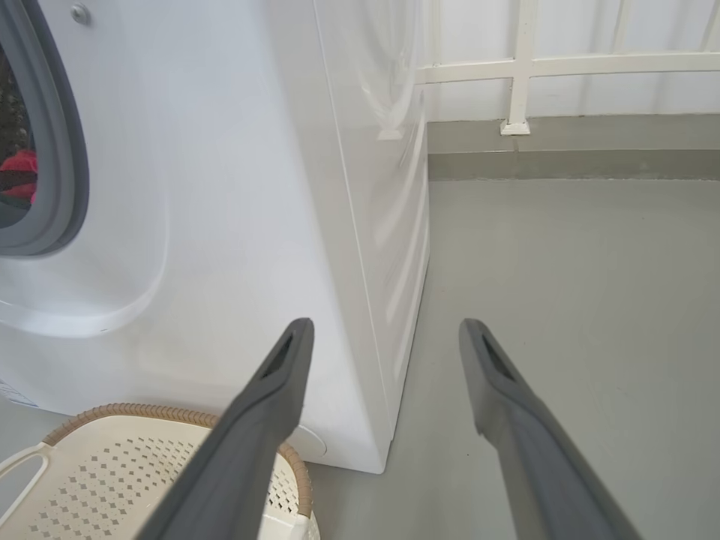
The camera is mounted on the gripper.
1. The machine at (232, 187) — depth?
about 17.4 centimetres
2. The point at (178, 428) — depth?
about 33.7 centimetres
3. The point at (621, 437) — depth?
about 37.9 centimetres
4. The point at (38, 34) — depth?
about 16.9 centimetres
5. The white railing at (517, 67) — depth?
about 75.8 centimetres
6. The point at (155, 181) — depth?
about 20.5 centimetres
